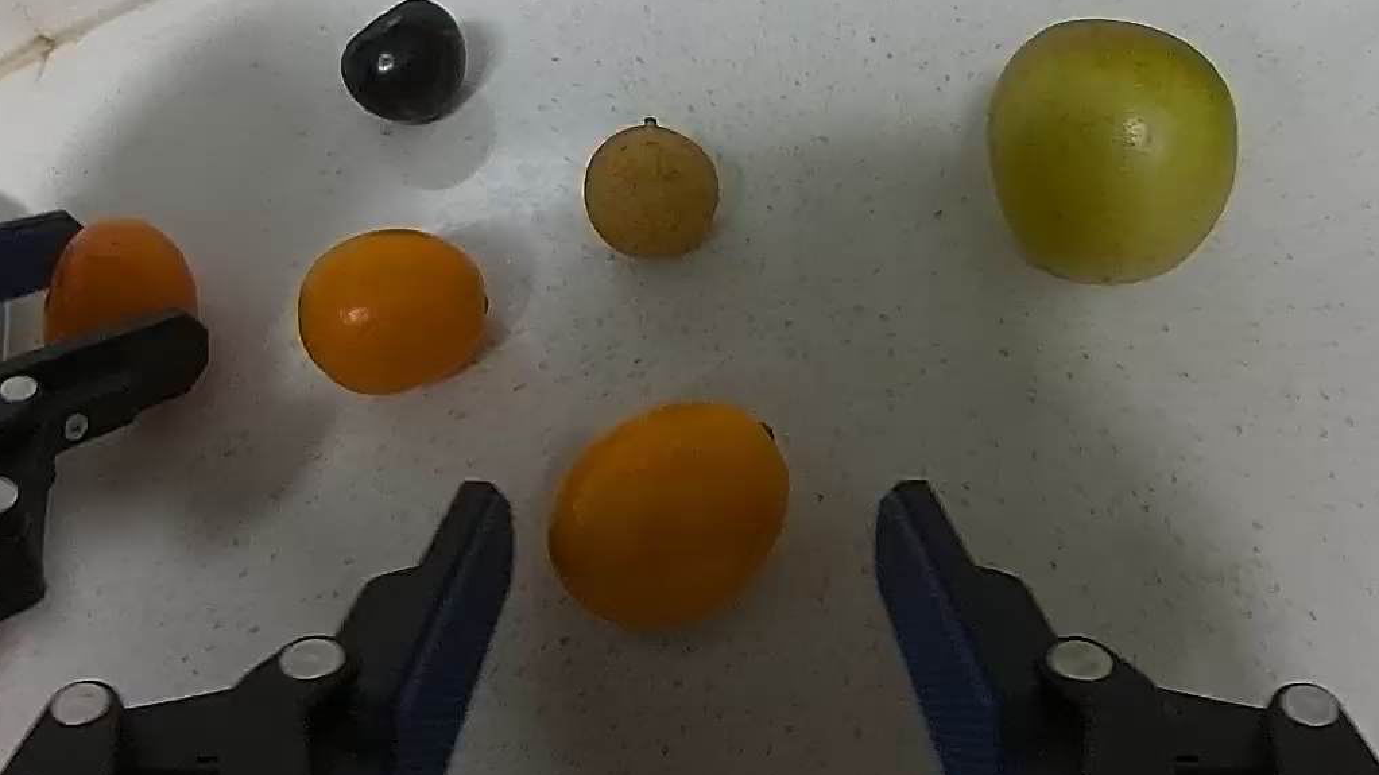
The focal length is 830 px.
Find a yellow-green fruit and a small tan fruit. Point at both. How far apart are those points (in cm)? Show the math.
Yellow-green fruit: pixel (1111, 123), depth ~ 12.1 cm
Small tan fruit: pixel (647, 183), depth ~ 14.8 cm
Difference in the image plane ~ 7.6 cm
Depth difference = 14.8 - 12.1 = 2.7 cm
Straight-line distance = sqrt(difference in the image plane**2 + depth difference**2) = sqrt(7.6**2 + 2.7**2) = 8.1 cm
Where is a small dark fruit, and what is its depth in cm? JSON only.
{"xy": [407, 55], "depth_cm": 17.9}
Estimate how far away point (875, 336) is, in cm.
15.1
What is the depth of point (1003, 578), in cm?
8.8
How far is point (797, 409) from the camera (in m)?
0.146
